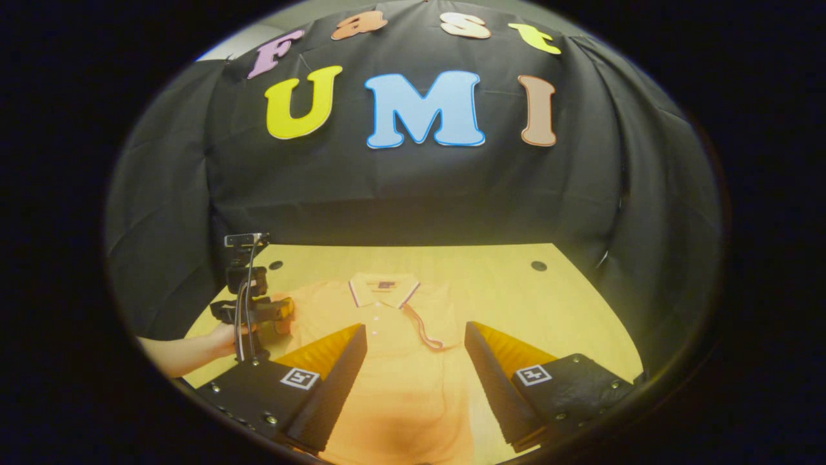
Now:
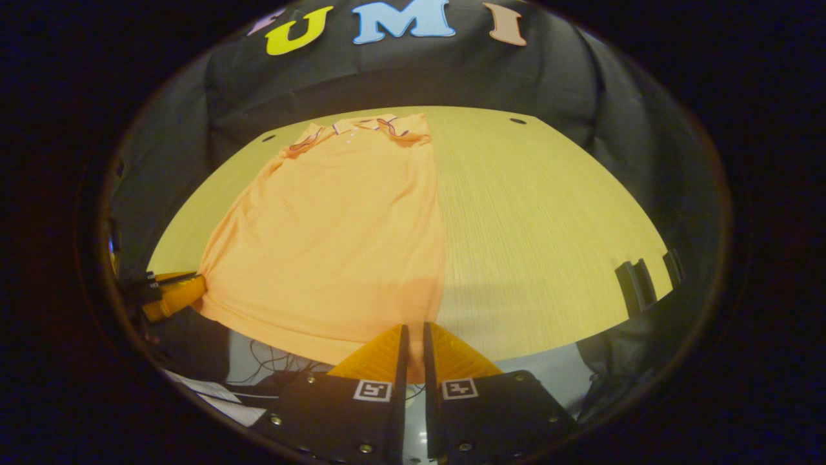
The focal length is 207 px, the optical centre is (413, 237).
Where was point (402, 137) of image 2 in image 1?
[434, 345]
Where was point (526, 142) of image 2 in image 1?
[549, 314]
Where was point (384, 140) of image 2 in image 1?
[414, 338]
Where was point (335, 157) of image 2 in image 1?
[366, 362]
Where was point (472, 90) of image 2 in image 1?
[493, 223]
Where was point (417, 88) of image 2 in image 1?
[437, 223]
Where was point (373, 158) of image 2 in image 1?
[408, 373]
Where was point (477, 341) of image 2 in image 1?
out of view
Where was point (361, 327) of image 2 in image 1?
out of view
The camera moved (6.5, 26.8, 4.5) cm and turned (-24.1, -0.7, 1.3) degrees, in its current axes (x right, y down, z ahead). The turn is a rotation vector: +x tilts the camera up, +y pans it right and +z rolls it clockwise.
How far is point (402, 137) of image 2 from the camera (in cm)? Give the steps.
In image 1: (434, 345)
Lens distortion: too large to triangulate
Estimated depth ~ 32.8 cm
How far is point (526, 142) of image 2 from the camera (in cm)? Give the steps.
In image 1: (549, 314)
Lens distortion: too large to triangulate
Estimated depth ~ 36.7 cm
